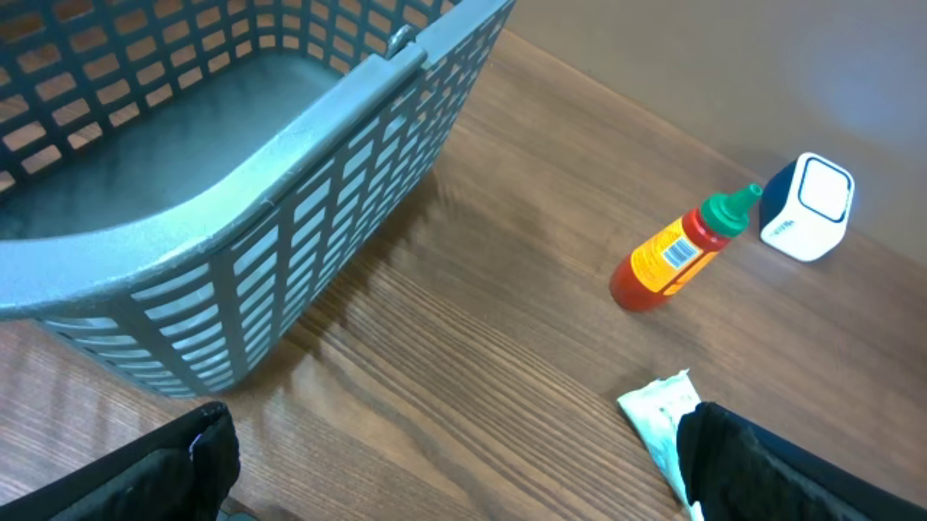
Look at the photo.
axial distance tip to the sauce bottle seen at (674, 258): 32.6 cm
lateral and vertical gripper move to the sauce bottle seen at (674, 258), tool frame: 19.5 cm right; 11.9 cm down
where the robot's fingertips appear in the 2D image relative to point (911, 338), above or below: below
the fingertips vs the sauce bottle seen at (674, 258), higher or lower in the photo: lower
